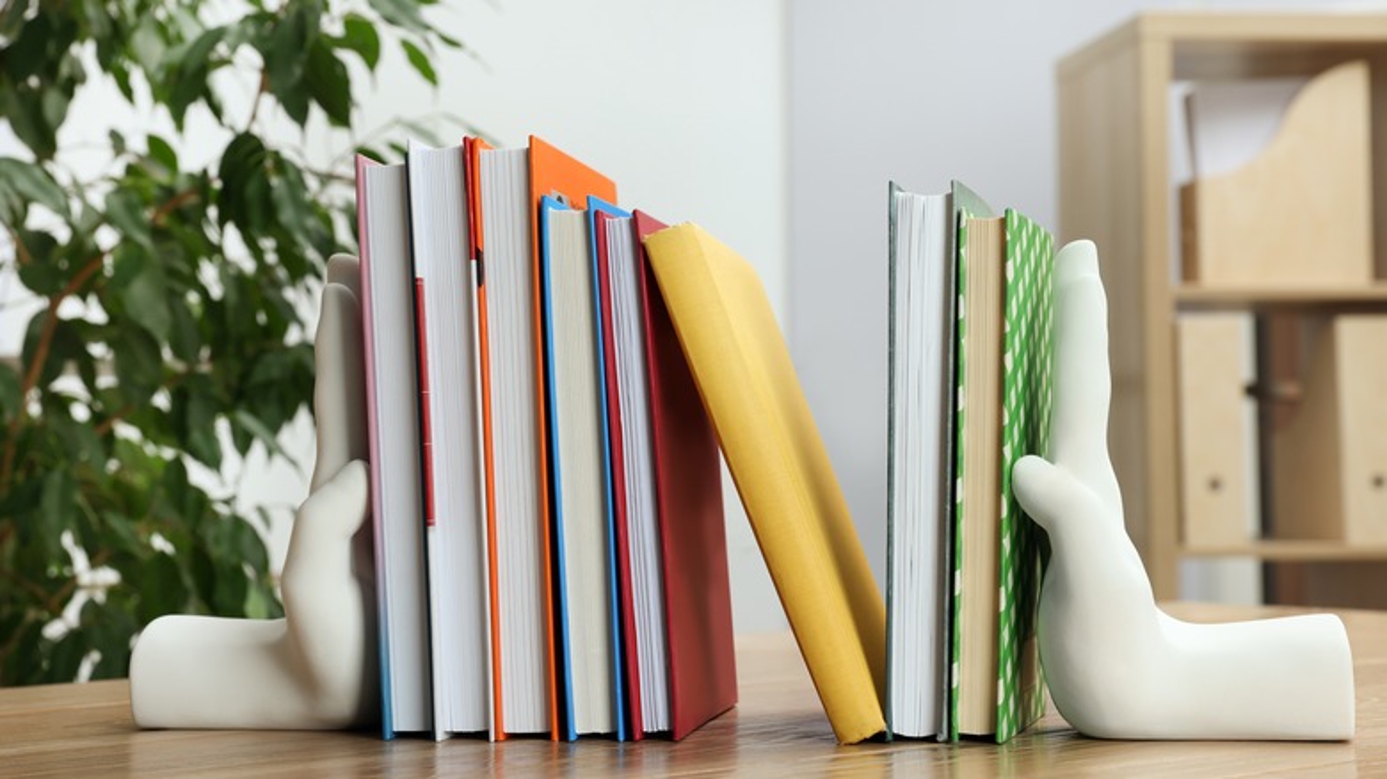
Find the distance between the green polka dot book at (x=1023, y=443) and the yellow book at (x=781, y=470). (in cm)
Around 10.5 cm.

The red book at (x=687, y=522) — real length in cm?
Roughly 20.7 cm at its longest.

distance camera the blue book at (x=609, y=463)
(in cm)
Maybe 93.2 cm.

Which is of larger size, the green polka dot book at (x=1023, y=443) or the orange book at (x=562, y=189)?
Looks like the orange book.

